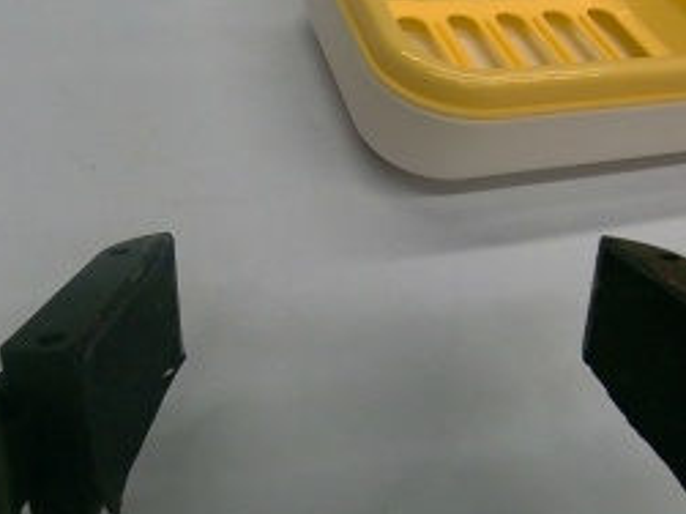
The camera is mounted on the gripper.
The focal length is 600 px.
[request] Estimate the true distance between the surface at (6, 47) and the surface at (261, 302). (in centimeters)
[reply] About 11.3 centimeters, straight-line.
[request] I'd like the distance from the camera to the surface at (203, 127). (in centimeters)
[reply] Close to 15.8 centimeters.
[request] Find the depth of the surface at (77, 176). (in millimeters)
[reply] Roughly 142 millimeters.
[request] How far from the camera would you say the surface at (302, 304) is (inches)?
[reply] About 5.1 inches.
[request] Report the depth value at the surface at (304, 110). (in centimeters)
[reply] It's roughly 16.7 centimeters from the lens.
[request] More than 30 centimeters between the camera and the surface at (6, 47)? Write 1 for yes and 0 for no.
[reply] 0
